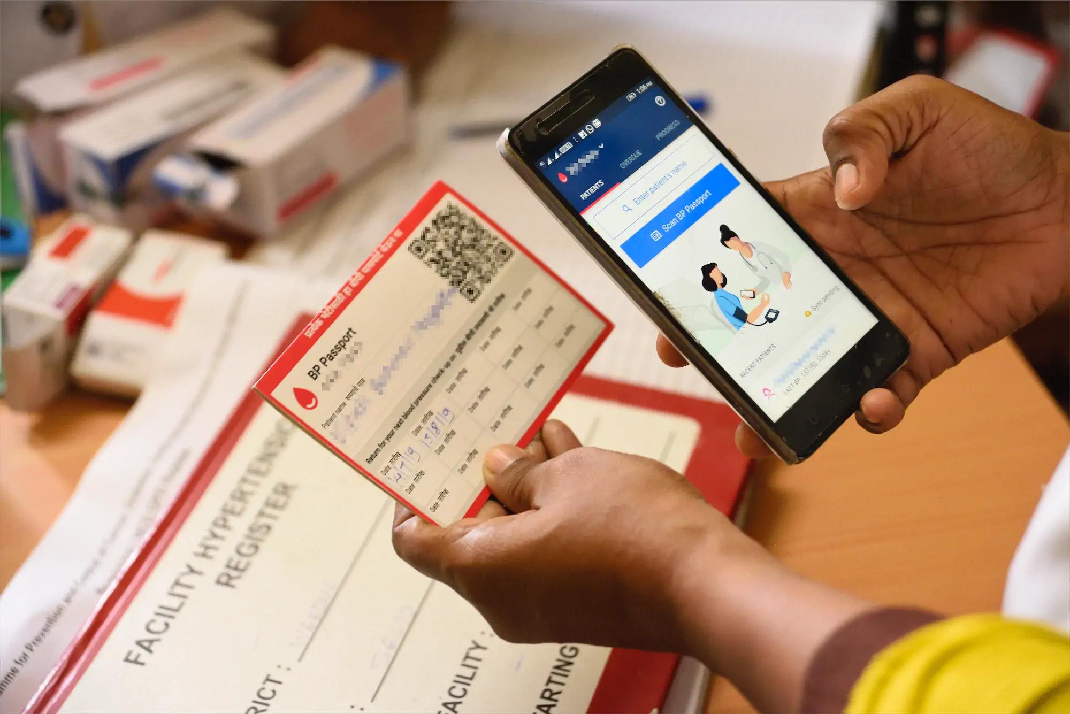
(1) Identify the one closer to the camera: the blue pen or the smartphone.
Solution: Pretty sure it's the smartphone.
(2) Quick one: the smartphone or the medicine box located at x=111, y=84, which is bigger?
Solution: The smartphone.
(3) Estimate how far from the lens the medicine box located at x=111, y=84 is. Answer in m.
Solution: Approximately 0.592 m.
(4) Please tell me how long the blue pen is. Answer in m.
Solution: About 0.134 m.
